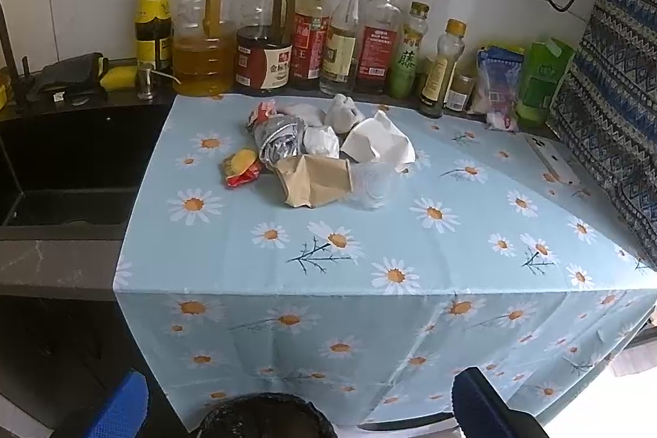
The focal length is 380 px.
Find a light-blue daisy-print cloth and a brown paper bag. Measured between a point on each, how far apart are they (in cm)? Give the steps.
Light-blue daisy-print cloth: at (508, 270), depth ~ 43.9 cm
Brown paper bag: at (316, 181), depth ~ 44.4 cm
Offset across the image ~ 26.9 cm
Depth offset = 44.4 - 43.9 = 0.5 cm
Straight-line distance = sqrt(offset across the image**2 + depth offset**2) = sqrt(26.9**2 + 0.5**2) = 26.9 cm
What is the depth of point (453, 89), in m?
0.69
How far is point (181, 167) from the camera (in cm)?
48.5
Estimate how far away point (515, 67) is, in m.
0.65
